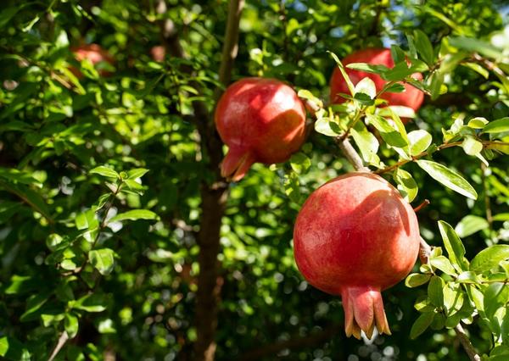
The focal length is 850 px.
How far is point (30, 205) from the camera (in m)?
0.72
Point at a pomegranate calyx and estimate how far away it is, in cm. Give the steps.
Position in the image: (363, 311)
Edge pixels: (353, 286), (371, 336)
Apparent size = sqrt((371 - 353)^2 + (336 - 286)^2) = 53 px
Real size ≈ 3.4 cm
Depth = focal length * real size / apparent size = 850 * 3.4 / 53 = 54.5 cm
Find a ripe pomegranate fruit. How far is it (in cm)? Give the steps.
Position in the image: (356, 246)
Edge pixels: (351, 173), (368, 337)
Apparent size = sqrt((368 - 351)^2 + (337 - 173)^2) = 165 px
Real size ≈ 10.3 cm
Depth = focal length * real size / apparent size = 850 * 10.3 / 165 = 53.1 cm
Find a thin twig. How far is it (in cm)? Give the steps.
Position in the image: (351, 154)
Edge pixels: (338, 136), (365, 171)
Apparent size = sqrt((365 - 338)^2 + (171 - 136)^2) = 44 px
Real size ≈ 3.1 cm
Depth = focal length * real size / apparent size = 850 * 3.1 / 44 = 59.9 cm
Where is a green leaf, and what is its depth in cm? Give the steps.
Position in the image: (448, 178)
Edge pixels: (417, 160), (477, 196)
Apparent size = sqrt((477 - 417)^2 + (196 - 160)^2) = 70 px
Real size ≈ 4.5 cm
Depth = focal length * real size / apparent size = 850 * 4.5 / 70 = 54.6 cm
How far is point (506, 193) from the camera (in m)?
0.76
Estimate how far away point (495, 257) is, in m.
0.55
